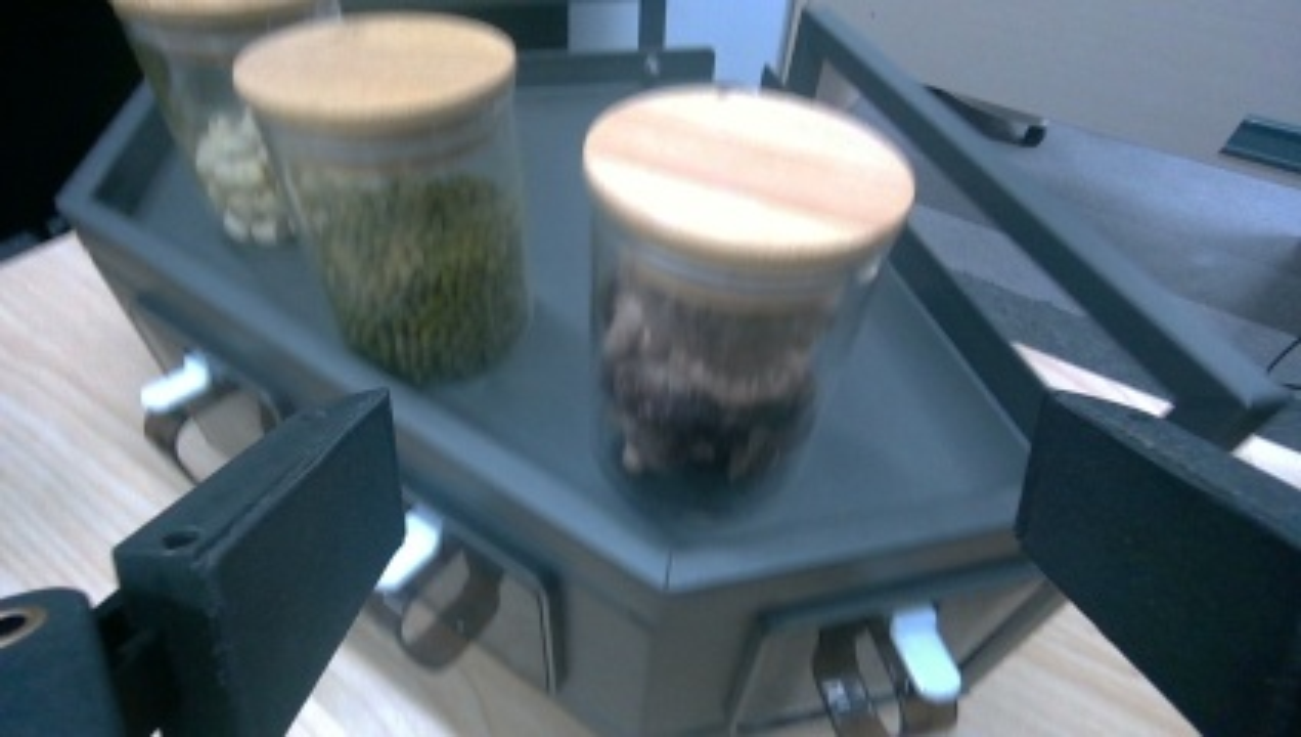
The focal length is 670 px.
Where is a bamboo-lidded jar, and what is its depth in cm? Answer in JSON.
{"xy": [753, 191], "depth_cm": 12.4}
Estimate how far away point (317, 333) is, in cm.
20.4
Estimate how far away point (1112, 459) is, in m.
0.076
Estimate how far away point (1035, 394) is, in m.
0.188
